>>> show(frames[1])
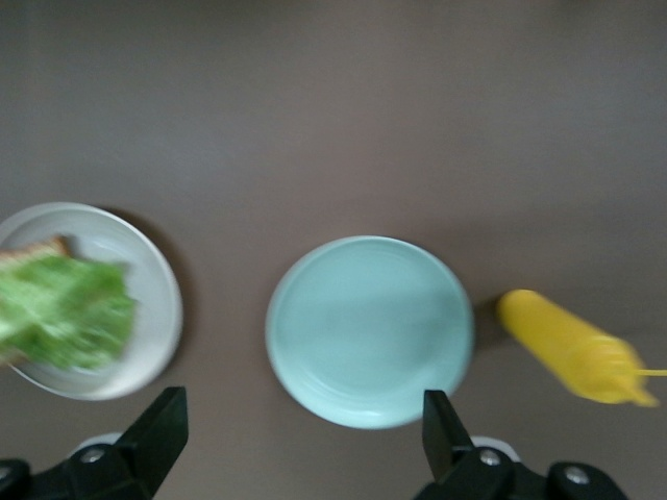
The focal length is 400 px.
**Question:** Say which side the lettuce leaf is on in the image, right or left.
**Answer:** Left

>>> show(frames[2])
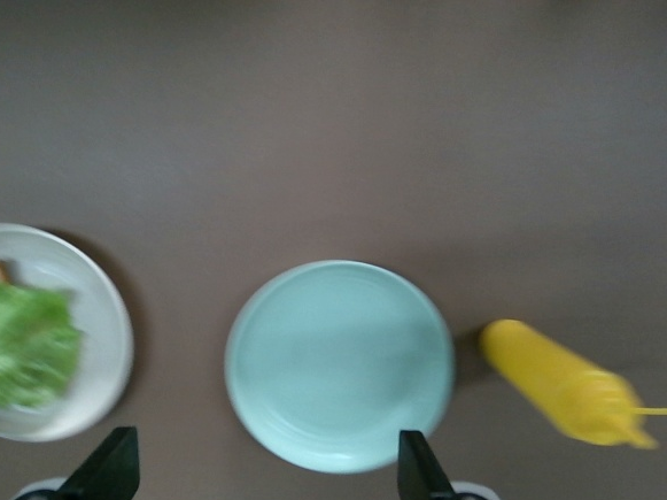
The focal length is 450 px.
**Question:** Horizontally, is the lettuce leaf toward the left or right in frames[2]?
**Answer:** Left

